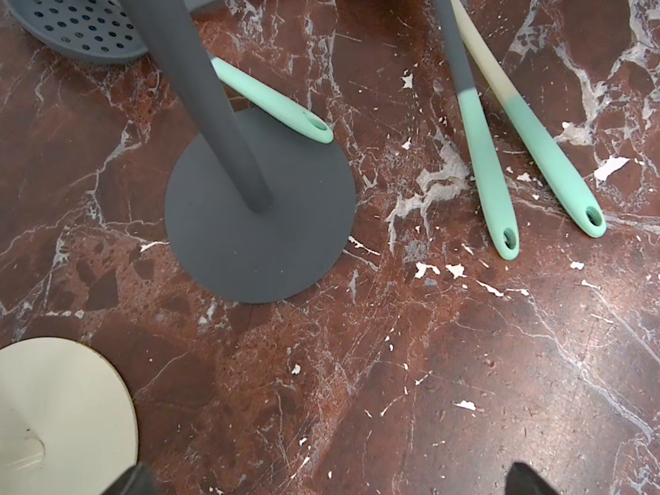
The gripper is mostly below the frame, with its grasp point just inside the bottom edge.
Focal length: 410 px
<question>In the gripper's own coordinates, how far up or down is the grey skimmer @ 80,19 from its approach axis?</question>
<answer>up: 0.096m</answer>
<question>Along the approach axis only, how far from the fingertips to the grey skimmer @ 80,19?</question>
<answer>0.267m</answer>
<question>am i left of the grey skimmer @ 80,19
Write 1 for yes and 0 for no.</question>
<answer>0</answer>
